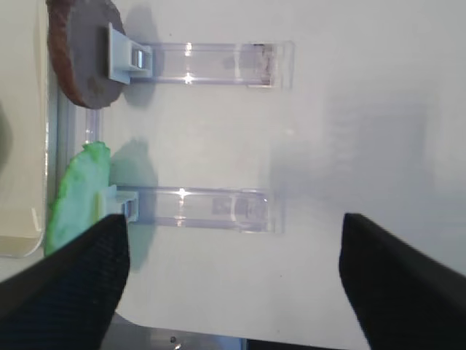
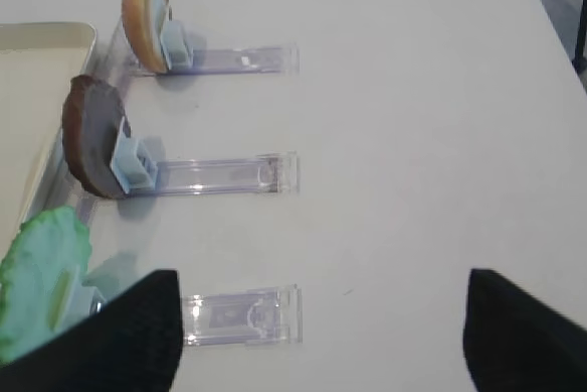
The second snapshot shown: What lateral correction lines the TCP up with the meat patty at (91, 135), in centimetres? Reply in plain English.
Estimate: 16 cm left.
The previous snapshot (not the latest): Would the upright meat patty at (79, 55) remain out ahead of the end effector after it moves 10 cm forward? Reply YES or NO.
YES
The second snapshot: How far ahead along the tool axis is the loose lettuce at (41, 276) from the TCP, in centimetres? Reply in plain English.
14 cm more.
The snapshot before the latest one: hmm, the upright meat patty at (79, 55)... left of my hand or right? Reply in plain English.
I'm going with left.
